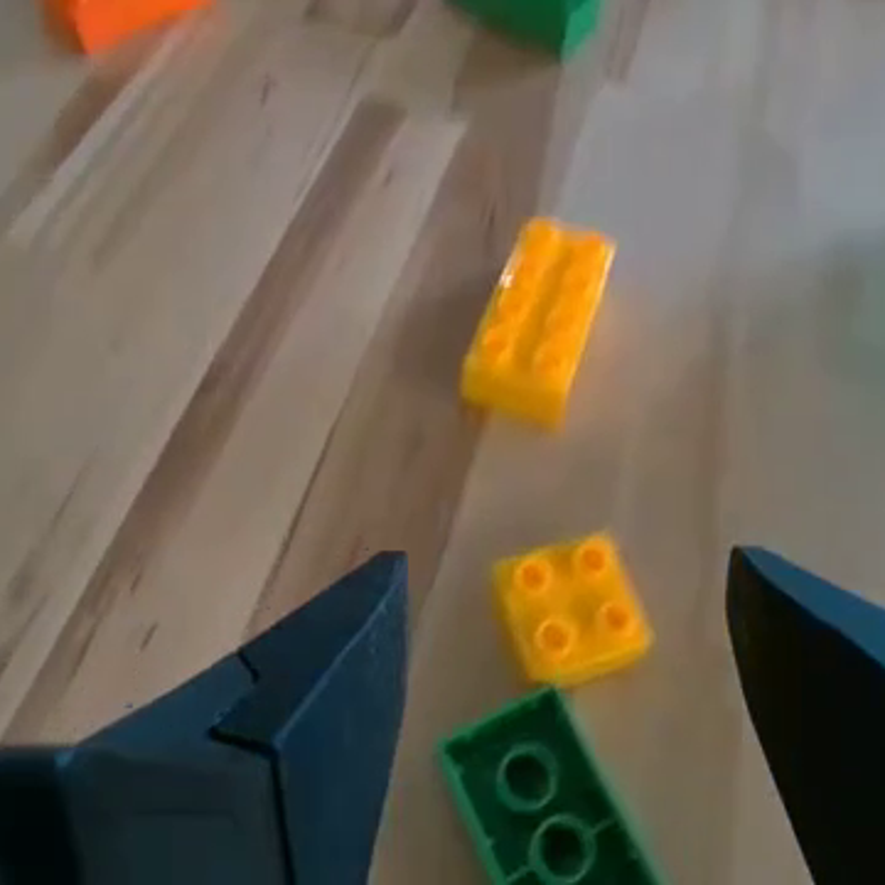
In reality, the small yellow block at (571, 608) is 0.036 m wide.
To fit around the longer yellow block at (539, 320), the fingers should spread 0.033 m.
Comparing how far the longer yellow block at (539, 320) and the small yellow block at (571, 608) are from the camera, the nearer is the small yellow block.
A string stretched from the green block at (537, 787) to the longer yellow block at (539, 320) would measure 0.133 m.
